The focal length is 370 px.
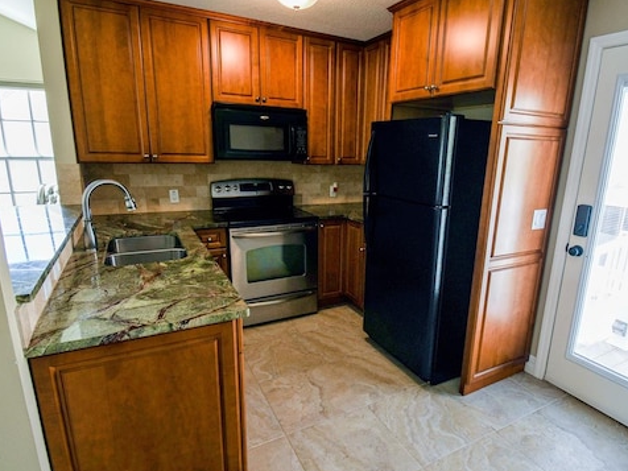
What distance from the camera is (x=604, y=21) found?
1933mm

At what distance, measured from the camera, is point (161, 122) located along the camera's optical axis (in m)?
2.92

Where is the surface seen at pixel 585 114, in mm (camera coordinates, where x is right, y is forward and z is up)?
(1583, 2048, 706)

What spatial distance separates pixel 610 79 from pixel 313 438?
2.53m

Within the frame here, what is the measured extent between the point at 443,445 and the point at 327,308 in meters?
1.82

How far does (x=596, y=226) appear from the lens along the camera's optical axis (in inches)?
80.0

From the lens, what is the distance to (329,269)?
11.3 ft

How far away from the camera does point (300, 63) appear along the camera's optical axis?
324cm

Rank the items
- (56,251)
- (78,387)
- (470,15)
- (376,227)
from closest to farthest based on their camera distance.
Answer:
(78,387) < (56,251) < (470,15) < (376,227)

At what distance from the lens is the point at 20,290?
1.16m

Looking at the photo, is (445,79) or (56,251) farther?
(445,79)

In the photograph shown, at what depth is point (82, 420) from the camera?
1.26 metres

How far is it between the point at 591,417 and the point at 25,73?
6109 millimetres

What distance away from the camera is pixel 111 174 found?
10.2 feet

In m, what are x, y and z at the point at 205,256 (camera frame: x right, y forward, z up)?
(-0.57, 2.04, -0.12)

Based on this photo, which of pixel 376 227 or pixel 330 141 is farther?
pixel 330 141

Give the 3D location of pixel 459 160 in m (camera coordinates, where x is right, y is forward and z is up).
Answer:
(0.82, 2.02, 0.42)

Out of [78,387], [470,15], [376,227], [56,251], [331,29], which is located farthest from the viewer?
[331,29]

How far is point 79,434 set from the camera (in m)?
1.26

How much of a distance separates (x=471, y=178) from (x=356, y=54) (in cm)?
196

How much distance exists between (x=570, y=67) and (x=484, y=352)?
5.84 ft

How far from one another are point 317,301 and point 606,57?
2.70 m

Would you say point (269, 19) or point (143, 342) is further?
point (269, 19)
